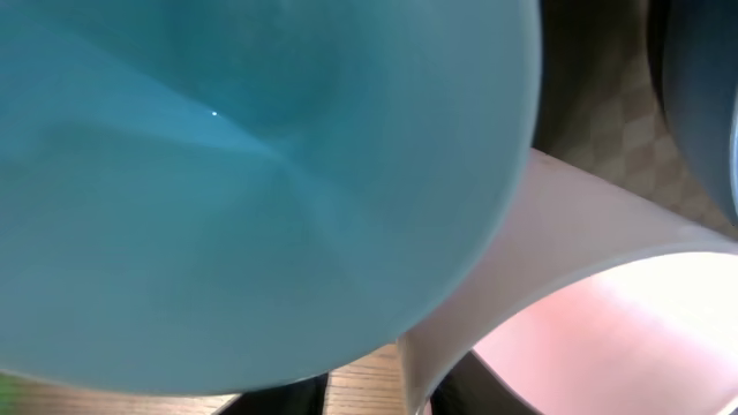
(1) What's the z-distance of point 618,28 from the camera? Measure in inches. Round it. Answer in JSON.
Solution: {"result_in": 5}
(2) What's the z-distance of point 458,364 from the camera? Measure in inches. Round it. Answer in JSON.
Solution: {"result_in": 3}
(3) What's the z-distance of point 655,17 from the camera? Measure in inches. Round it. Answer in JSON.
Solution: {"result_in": 5}
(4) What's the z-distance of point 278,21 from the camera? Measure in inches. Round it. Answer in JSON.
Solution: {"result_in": 4}
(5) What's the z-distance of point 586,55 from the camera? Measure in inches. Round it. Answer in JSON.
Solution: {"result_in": 5}
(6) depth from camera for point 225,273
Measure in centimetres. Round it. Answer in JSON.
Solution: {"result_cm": 6}
